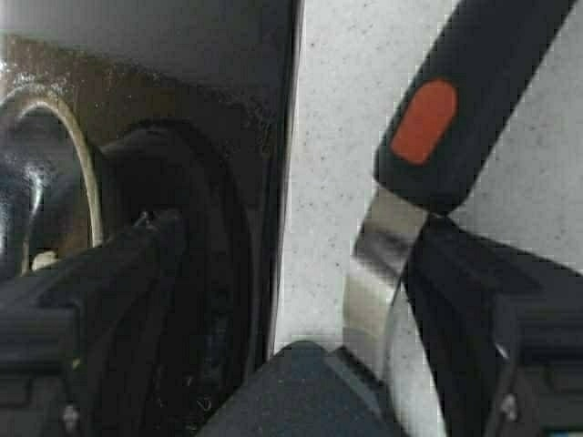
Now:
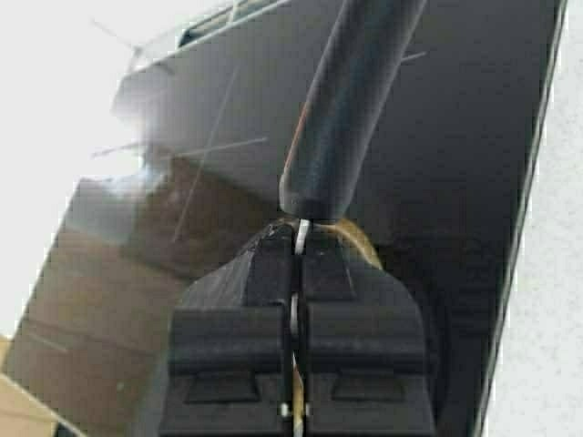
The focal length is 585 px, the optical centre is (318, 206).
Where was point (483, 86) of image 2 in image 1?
out of view
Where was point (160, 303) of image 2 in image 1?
out of view
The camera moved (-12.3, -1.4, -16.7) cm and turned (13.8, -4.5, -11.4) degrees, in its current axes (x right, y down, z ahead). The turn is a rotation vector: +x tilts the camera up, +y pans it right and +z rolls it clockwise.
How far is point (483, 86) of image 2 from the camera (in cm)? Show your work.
In image 1: out of view, so can't triangulate
Depth by eye: about 41.5 cm
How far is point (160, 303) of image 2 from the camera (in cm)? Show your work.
In image 1: out of view, so can't triangulate
Depth by eye: about 62.1 cm
